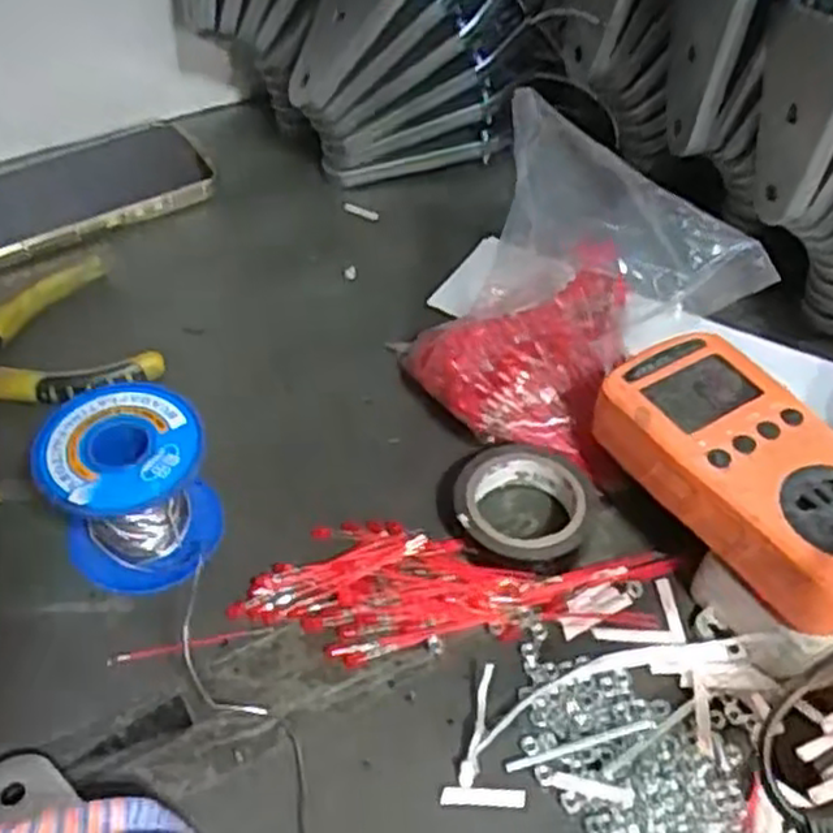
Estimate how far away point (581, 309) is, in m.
0.347
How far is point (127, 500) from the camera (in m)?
0.331
